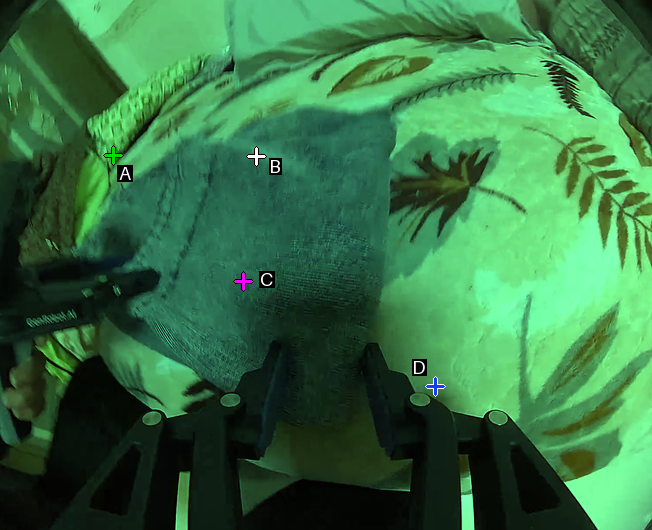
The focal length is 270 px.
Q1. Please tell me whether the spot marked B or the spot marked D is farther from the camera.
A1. The spot marked B sits farther back.

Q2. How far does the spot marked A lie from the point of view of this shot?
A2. I'd say 0.521 metres.

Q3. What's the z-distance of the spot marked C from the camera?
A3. The spot marked C sits about 0.144 metres away.

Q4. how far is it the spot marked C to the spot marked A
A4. That's roughly 0.725 metres.

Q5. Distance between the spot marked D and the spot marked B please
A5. They're about 0.182 metres apart.

